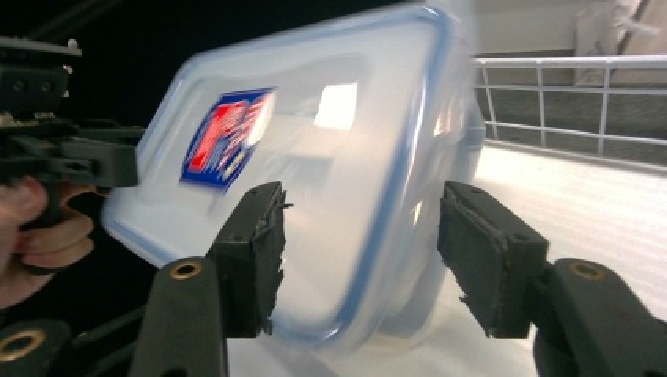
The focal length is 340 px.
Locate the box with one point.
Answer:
(315,173)

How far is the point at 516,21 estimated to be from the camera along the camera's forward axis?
1.42 meters

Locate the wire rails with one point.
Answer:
[551, 98]

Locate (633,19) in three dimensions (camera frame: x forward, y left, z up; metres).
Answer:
(1.154, -1.017, 0.572)

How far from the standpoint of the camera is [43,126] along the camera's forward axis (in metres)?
0.23

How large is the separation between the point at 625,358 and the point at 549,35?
1.68 meters

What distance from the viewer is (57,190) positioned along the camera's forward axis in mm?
248

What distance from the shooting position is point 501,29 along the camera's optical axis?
1.49 metres

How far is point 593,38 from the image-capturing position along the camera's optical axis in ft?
4.01

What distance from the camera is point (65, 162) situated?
0.657 ft

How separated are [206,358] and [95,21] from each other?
1.08 meters

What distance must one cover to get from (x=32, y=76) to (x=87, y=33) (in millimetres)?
800

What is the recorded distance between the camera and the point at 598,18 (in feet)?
3.88

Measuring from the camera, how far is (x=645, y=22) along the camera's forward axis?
3.773 ft

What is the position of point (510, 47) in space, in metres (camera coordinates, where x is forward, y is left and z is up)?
(1.515, -0.792, 0.626)
